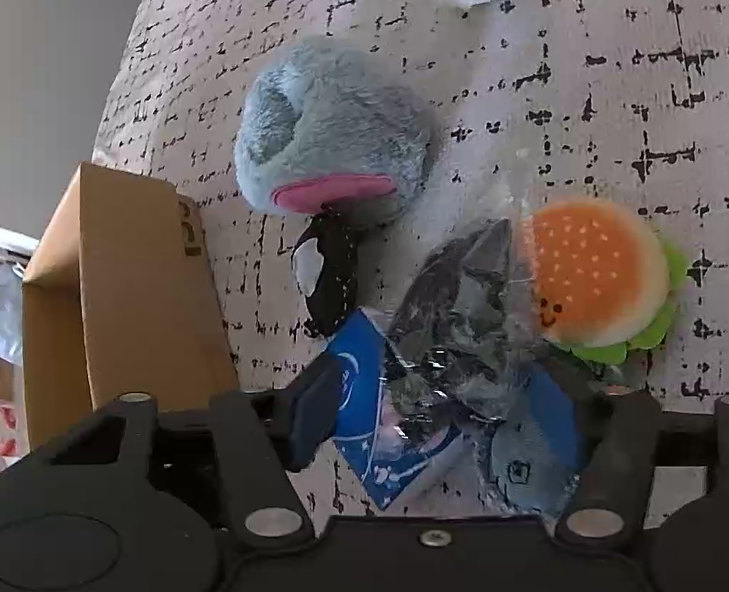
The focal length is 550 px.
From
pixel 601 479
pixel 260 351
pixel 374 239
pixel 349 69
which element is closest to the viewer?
pixel 601 479

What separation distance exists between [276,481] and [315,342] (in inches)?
8.06

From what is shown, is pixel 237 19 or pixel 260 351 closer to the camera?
pixel 260 351

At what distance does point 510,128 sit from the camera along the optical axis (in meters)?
0.210

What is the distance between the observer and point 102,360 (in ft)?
0.840

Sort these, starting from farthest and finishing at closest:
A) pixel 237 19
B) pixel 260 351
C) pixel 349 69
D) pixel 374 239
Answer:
pixel 237 19 > pixel 260 351 > pixel 374 239 > pixel 349 69

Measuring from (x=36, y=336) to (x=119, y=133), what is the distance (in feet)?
0.801

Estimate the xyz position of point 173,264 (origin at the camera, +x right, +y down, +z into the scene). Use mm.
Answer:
(-120, -17, 328)

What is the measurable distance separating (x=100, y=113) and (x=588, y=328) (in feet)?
5.378

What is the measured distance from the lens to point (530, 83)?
0.206m

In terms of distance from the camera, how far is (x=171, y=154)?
43.4 centimetres

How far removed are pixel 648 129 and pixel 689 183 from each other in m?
0.027

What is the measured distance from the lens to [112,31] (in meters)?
1.434

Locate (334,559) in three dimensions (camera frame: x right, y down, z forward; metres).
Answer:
(-0.004, 0.029, 0.055)

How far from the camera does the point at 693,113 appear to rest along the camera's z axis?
16.2cm

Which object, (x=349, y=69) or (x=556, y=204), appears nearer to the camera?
(x=556, y=204)

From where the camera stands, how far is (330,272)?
0.240 meters

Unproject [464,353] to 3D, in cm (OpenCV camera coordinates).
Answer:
(2.9, 1.7, 16.1)

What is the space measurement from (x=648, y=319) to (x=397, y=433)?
0.322 ft

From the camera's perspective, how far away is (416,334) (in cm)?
17.2

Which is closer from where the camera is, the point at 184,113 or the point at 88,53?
the point at 184,113

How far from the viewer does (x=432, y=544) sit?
58mm

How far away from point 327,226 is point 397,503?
0.123 meters
